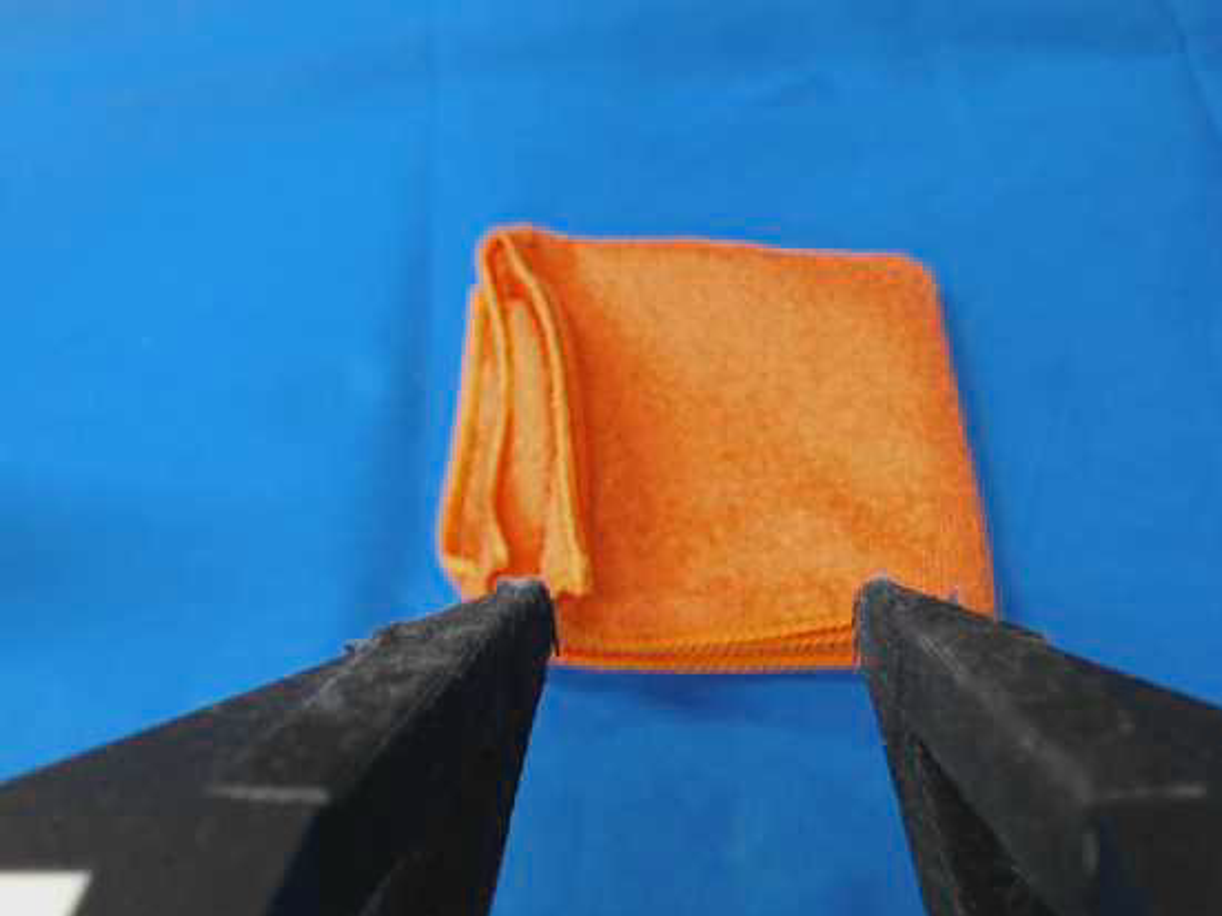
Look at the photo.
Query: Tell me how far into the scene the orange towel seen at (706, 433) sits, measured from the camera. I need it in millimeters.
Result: About 408 millimeters from the camera.
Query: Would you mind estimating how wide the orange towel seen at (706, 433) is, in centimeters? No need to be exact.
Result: I'd put it at 14 centimeters.
